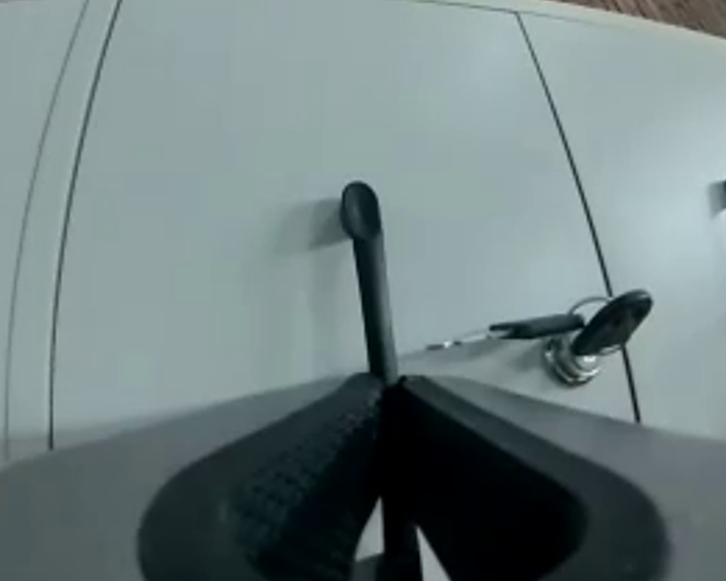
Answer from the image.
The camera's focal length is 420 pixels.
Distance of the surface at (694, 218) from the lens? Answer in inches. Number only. 6.1
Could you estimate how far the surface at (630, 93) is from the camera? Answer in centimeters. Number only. 16.3
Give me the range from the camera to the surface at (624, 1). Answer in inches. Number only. 39.6
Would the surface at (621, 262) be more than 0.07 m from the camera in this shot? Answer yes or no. Yes
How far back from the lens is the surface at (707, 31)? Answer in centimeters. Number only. 107.8
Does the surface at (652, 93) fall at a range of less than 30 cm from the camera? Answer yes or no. Yes
